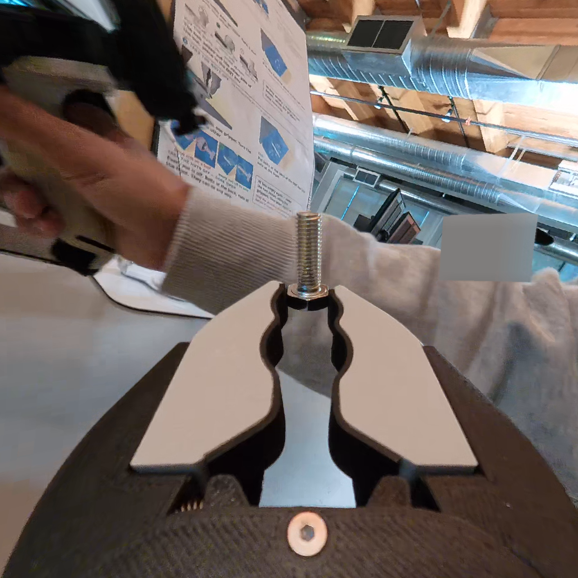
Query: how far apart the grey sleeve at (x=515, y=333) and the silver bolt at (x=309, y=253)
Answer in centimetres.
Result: I get 16.2cm.
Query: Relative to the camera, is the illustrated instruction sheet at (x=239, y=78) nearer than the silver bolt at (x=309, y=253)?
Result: No
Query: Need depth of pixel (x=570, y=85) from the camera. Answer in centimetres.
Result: Somewhere near 218.6cm.
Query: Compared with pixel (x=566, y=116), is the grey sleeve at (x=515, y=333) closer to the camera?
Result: Yes
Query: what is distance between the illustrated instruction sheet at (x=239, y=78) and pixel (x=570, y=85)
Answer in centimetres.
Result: About 284.4cm.
